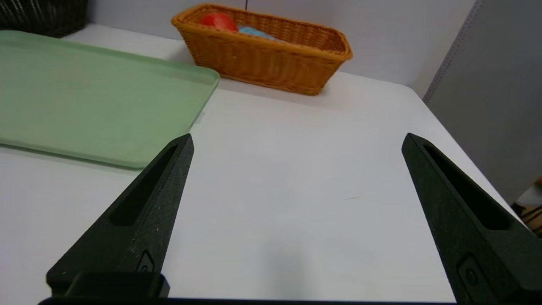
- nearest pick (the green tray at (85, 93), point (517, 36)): green tray at (85, 93)
